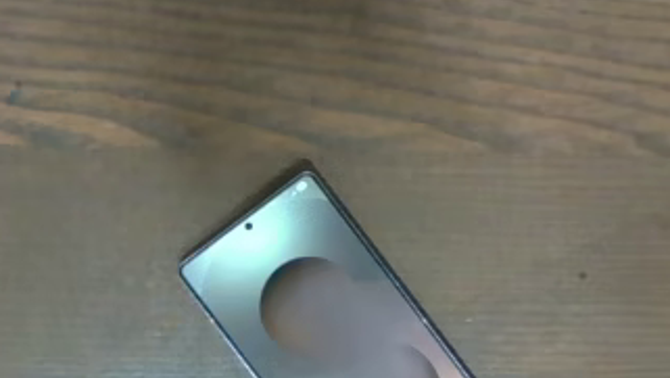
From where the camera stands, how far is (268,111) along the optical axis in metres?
0.329

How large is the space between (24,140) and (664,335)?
32.5 cm

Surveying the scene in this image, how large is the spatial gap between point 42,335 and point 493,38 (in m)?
0.260

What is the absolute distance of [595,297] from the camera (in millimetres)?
336

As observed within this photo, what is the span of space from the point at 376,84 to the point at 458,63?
4.4 cm

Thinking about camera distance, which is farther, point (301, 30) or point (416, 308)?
point (301, 30)

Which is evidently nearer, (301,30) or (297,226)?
(297,226)

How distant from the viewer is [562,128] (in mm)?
347

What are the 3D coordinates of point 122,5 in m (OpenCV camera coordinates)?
(-0.102, -0.088, 0.328)

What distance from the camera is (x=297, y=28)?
1.106 feet

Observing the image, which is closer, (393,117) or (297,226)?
(297,226)

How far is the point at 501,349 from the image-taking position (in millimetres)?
327

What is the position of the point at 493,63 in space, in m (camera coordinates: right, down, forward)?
(0.082, -0.064, 0.347)

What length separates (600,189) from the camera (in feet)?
1.130

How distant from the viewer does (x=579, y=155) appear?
1.134ft

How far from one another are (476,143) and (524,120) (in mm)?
29

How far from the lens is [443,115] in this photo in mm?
340

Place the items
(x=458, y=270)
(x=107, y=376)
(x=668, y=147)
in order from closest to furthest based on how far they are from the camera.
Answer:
(x=107, y=376) → (x=458, y=270) → (x=668, y=147)

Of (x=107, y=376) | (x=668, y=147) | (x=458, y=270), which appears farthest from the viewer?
(x=668, y=147)

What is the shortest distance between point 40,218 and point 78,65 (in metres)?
0.073

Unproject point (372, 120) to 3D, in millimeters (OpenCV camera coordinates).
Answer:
(19, -34, 335)

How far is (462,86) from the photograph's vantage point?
13.52 inches
